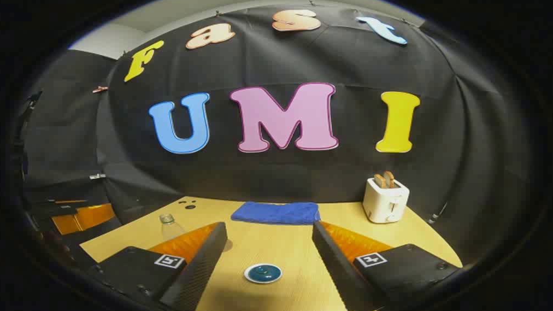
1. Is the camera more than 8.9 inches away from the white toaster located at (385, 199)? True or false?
True.
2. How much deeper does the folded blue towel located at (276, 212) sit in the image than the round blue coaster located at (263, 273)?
13.7 inches.
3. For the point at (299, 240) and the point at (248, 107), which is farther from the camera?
The point at (248, 107).
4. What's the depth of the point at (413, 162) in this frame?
23.8 inches.
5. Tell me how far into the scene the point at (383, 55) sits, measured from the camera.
20.6 inches.
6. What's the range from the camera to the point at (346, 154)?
26.3 inches.
